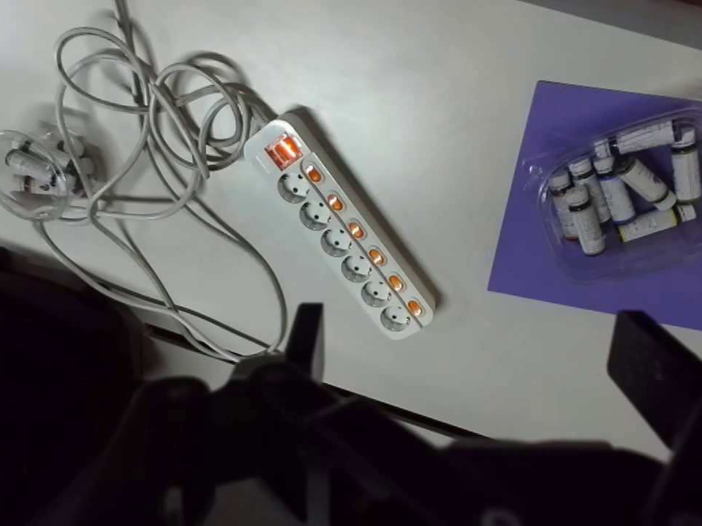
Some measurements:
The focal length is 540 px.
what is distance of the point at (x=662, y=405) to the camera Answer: 131 mm
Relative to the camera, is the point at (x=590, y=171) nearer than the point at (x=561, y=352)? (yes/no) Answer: yes
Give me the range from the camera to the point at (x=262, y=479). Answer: 116 mm
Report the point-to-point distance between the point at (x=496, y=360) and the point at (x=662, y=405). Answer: 617 mm
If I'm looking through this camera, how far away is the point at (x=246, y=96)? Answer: 643 mm
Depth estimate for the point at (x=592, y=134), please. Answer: 568 mm
